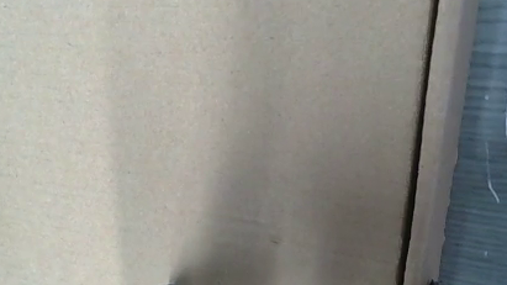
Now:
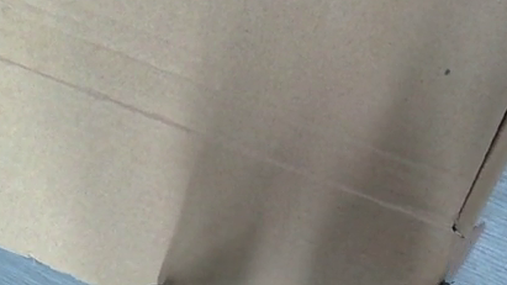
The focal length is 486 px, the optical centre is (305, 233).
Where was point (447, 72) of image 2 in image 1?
moved
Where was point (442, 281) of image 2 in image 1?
on the gripper
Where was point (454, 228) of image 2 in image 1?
moved
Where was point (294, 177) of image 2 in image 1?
moved
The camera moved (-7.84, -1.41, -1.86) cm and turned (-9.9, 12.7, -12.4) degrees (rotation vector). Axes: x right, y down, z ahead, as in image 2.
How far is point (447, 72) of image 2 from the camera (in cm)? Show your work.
Match in image 1: it moved, so can't triangulate
Depth by eye ≈ 12.2 cm
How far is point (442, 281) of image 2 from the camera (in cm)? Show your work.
Match in image 1: it moves with the camera, so can't triangulate
Depth by eye ≈ 13.9 cm
